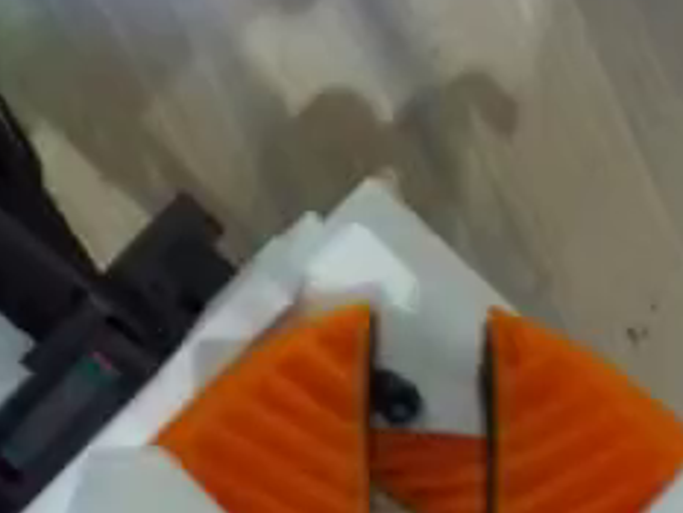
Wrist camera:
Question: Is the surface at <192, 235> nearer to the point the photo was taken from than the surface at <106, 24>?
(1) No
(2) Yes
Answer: 2

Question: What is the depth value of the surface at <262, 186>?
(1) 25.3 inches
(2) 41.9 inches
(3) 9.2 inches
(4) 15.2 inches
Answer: 4

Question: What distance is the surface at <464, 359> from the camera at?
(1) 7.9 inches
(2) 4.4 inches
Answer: 1

